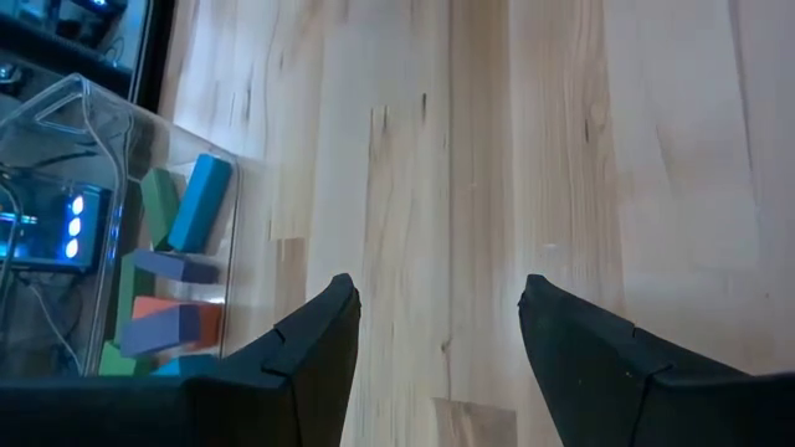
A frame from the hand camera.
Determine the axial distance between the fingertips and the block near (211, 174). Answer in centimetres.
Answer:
20.3 centimetres
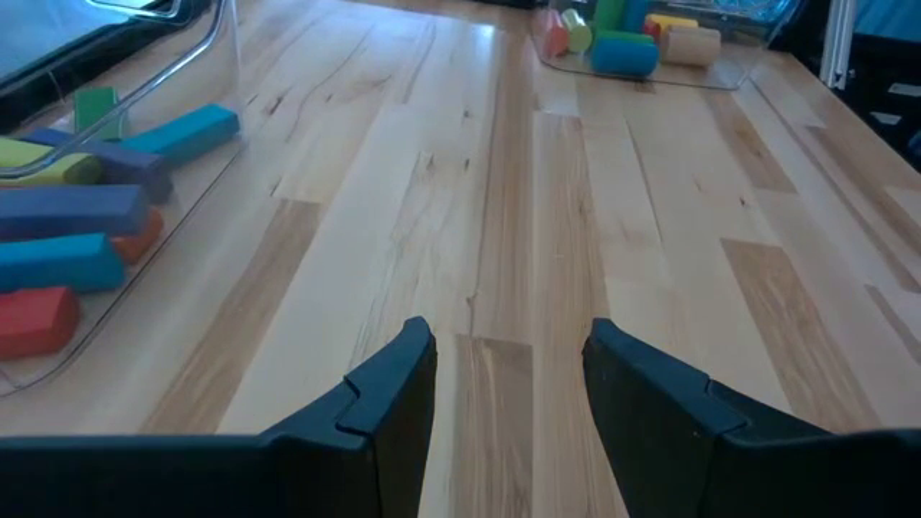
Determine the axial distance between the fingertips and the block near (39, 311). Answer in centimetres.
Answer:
8.1 centimetres
